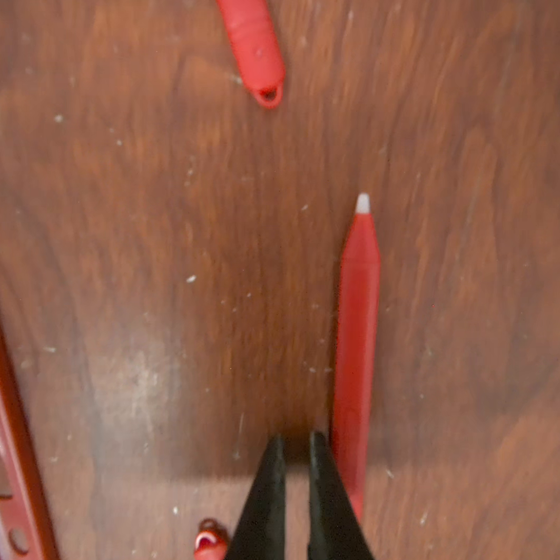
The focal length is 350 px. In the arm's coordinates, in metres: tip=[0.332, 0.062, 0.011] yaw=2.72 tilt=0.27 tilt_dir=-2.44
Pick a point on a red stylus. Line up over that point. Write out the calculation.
Red stylus: pixel (255, 58)
Going straight down, the gripper lands at: (304, 456)
Error right in the image ≈ -0.011 m
Error up in the image ≈ 0.090 m
Image right, in the arm's axes = (cos(yaw), sin(yaw)) = (cos(2.72), sin(2.72)) = (-0.912, 0.409)
Image up, in the arm's axes = (-sin(yaw), cos(yaw)) = (-0.409, -0.912)
Move = error right × image right + error up × image up = -0.011 × (-0.912, 0.409) + 0.090 × (-0.409, -0.912) = (-0.027, -0.087) m
Target = tip + move = (0.332, 0.062) + (-0.027, -0.087) = (0.305, -0.025) m
Distance to move = √((-0.027)² + (-0.087)²) = 0.091 m
Lined up before the move (within 0.02 m)? 0.091 ≥ 0.02, so no
